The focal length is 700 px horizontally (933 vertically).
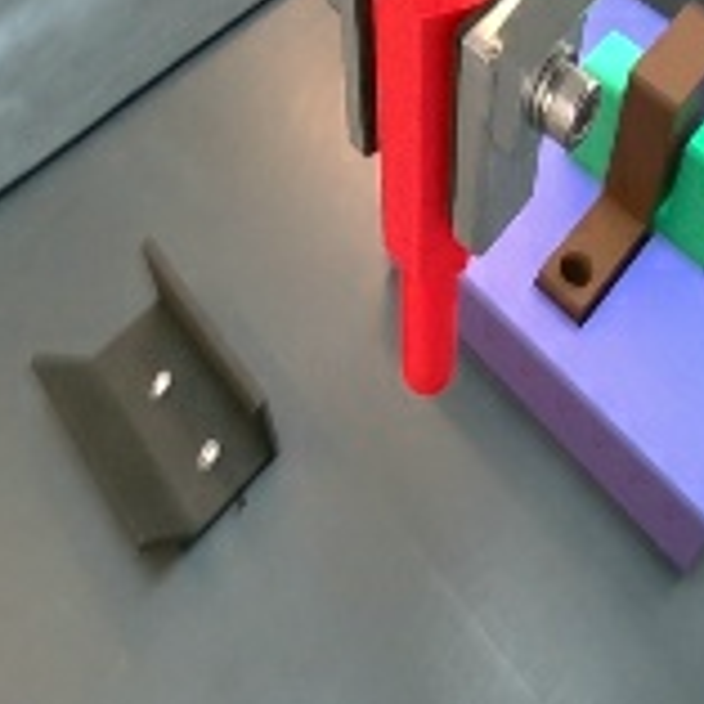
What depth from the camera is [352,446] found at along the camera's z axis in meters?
0.42

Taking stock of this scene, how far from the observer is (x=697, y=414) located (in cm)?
34.6

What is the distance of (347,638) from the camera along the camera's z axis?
0.37 metres

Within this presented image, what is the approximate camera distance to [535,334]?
1.228 feet

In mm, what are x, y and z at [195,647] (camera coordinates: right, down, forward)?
(-81, 115, 376)

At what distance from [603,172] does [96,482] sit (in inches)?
12.50

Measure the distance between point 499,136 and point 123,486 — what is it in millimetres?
316

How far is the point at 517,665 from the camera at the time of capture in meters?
0.36

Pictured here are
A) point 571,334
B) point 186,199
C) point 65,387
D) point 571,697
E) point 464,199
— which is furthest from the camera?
point 186,199

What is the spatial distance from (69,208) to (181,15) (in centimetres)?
15.2

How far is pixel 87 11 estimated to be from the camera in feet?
1.76

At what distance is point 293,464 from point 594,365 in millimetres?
175

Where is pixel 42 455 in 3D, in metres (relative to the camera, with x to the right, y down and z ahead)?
(-0.183, 0.046, 0.431)

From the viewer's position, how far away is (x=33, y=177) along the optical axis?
1.742ft

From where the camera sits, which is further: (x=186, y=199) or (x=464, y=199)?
(x=186, y=199)

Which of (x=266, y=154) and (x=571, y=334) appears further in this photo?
(x=266, y=154)

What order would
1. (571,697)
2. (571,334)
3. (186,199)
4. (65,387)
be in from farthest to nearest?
(186,199)
(65,387)
(571,334)
(571,697)

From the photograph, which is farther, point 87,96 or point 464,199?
point 87,96

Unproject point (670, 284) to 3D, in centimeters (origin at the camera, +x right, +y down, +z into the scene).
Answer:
(17.9, -2.8, 38.0)

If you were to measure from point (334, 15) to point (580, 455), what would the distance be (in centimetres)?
35.4

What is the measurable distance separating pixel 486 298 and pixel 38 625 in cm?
27.6

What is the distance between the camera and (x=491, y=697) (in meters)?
0.35

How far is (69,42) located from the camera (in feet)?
1.75
